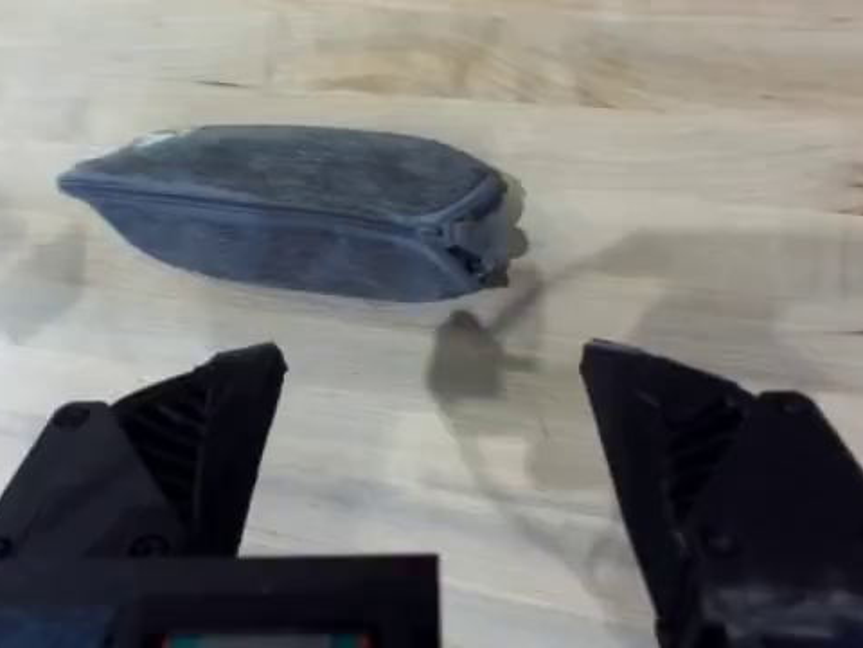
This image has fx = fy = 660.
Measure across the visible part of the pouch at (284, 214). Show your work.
Real size ≈ 8.5 cm
Endpoints: (277, 285), (293, 126)
Size in pixels = √((293 - 277)² + (285 - 126)²) = 160 px
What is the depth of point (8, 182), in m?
0.441
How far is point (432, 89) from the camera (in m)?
0.378
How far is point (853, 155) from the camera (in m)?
0.333
